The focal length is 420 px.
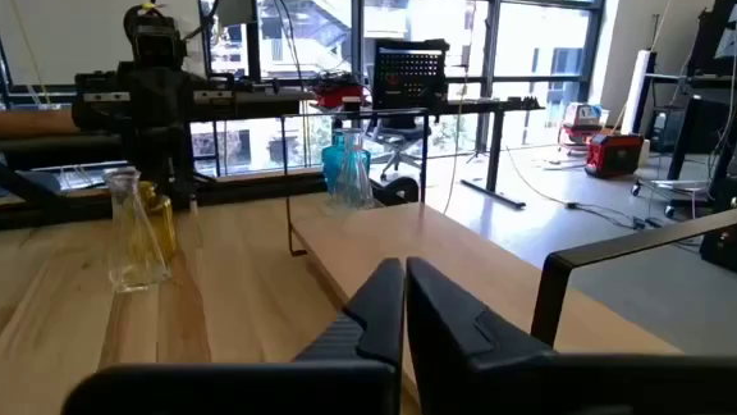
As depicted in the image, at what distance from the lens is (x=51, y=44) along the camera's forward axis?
225.9cm

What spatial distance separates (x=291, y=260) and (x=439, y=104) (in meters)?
2.293

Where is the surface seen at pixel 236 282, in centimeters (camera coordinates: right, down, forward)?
(-15.4, 8.7, 47.8)

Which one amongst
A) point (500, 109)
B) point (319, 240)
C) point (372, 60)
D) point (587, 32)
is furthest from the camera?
point (587, 32)

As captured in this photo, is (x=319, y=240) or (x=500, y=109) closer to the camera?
(x=319, y=240)

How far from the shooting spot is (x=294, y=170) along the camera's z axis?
2.889 ft

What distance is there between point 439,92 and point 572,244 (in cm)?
126.5

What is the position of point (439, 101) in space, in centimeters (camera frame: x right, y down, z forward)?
(44.7, -66.7, 262.8)

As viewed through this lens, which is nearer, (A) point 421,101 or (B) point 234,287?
(B) point 234,287

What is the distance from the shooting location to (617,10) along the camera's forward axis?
427.9 centimetres

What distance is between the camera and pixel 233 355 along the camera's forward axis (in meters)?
0.361

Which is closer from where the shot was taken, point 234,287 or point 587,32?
point 234,287

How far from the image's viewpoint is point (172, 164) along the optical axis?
699mm

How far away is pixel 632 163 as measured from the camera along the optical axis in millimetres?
4014

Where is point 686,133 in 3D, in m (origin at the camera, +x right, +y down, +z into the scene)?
(2.598, -0.602, 3.392)

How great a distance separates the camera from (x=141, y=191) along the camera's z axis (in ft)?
1.543

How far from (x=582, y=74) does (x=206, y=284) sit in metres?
5.189

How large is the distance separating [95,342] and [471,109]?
2.752 meters

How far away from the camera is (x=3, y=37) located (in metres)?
2.213

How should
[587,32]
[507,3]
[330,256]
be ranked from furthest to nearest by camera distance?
[587,32] → [507,3] → [330,256]

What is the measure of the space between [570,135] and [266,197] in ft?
15.470

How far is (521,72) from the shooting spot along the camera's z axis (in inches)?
172.97

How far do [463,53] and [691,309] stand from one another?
2.983 metres
